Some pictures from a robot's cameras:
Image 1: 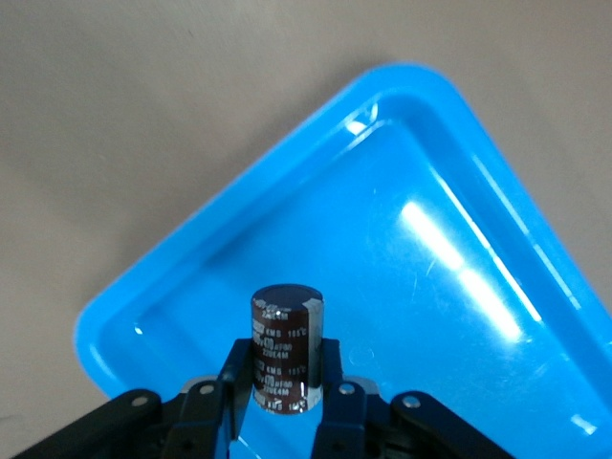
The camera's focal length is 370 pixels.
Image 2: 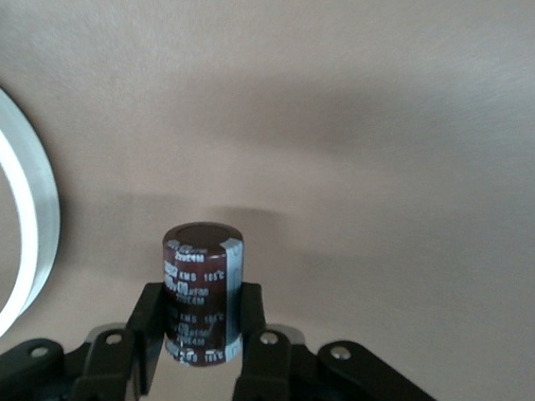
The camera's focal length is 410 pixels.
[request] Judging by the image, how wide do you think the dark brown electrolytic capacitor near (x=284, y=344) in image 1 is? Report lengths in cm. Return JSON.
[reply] {"value_cm": 2.7}
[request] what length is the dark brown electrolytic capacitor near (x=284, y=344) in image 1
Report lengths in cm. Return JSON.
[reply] {"value_cm": 5.3}
